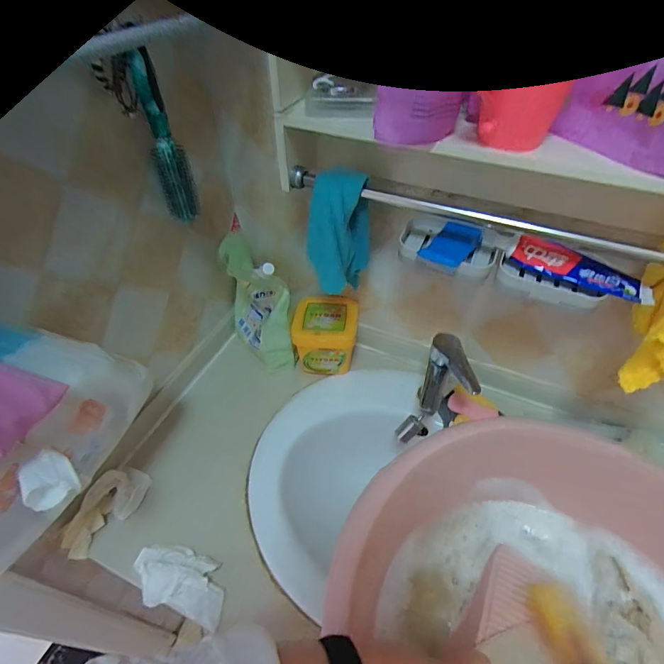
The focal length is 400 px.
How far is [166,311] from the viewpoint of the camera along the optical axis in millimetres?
673

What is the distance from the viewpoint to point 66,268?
0.47m

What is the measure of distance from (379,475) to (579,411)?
1.480 feet

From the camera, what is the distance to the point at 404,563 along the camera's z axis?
1.706 feet

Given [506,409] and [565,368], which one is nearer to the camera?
[565,368]

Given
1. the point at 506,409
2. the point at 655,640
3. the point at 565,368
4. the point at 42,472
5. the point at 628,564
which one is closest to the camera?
the point at 42,472

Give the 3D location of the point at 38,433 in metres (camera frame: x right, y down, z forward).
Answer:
(-0.274, 0.094, 0.369)

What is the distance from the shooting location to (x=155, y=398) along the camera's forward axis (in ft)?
2.24

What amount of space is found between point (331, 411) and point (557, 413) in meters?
0.41

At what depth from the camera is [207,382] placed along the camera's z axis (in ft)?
2.47

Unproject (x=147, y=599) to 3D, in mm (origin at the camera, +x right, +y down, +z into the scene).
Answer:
(-232, 337, 497)

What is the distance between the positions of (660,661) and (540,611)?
0.12 m

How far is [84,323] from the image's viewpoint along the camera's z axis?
527 millimetres

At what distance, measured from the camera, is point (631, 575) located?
1.609 ft

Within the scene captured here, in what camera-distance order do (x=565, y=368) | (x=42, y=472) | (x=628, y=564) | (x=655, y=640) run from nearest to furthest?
(x=42, y=472), (x=655, y=640), (x=628, y=564), (x=565, y=368)

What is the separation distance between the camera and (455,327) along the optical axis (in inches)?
27.66

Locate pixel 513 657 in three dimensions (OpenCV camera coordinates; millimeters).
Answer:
(188, 337, 408)

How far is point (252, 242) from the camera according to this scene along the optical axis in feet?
2.43

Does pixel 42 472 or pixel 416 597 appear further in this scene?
pixel 416 597

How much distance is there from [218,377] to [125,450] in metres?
0.20

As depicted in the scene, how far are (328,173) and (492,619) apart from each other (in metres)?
0.56

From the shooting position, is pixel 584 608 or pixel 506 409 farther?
pixel 506 409

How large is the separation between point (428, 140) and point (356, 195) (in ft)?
0.41
